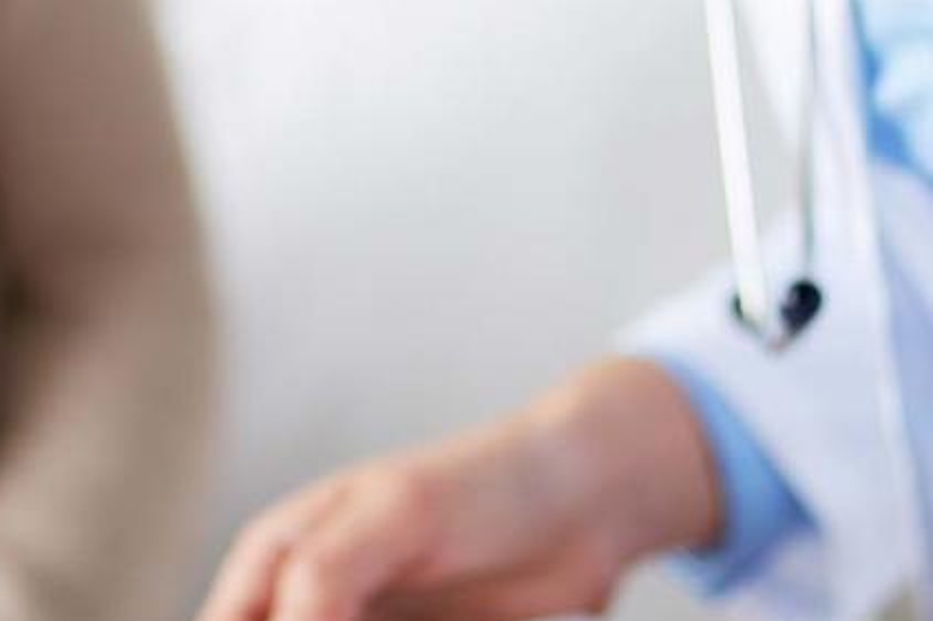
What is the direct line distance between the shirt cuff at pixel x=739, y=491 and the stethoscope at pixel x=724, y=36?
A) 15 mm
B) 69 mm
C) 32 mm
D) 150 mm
D
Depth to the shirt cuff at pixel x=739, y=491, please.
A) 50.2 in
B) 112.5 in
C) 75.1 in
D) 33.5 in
A
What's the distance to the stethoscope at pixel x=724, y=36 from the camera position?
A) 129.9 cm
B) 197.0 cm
A
